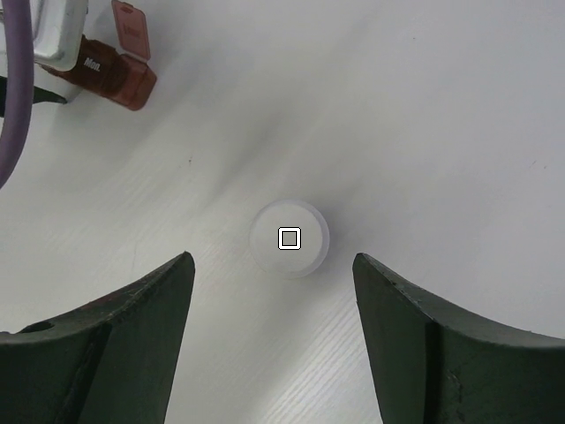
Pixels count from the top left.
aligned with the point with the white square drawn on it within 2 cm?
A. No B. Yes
A. No
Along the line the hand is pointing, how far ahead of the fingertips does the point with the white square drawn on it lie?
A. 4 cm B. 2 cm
A. 4 cm
